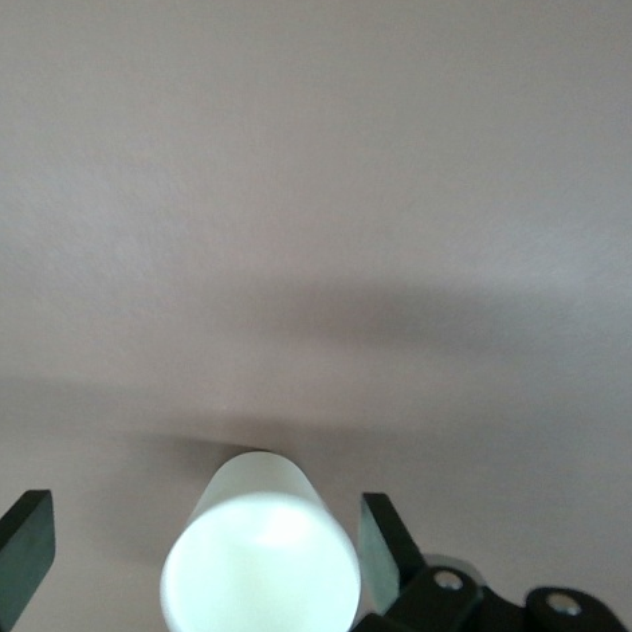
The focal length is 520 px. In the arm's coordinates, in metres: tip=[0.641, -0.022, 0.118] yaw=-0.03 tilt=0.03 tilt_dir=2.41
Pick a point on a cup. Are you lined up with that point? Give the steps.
Cup: at (262, 560)
Where the gripper would land: (226, 423)
Gap right in the picture ≈ 0.018 m
Gap up in the picture ≈ -0.033 m
Picture right, in the arm's axes = (cos(yaw), sin(yaw)) = (cos(-0.03), sin(-0.03)) = (1.000, -0.030)
Picture up, in the arm's axes = (-sin(yaw), cos(yaw)) = (0.030, 1.000)
Move = gap right × picture right + gap up × picture up = 0.018 × (1.000, -0.030) + (-0.033) × (0.030, 1.000) = (0.017, -0.034) m
Target = tip + move = (0.641, -0.022) + (0.017, -0.034) = (0.658, -0.056) m
Distance to move = √(0.017² + (-0.034)²) = 0.038 m
Lined up (within 0.02 m)? 0.038 ≥ 0.02, so no
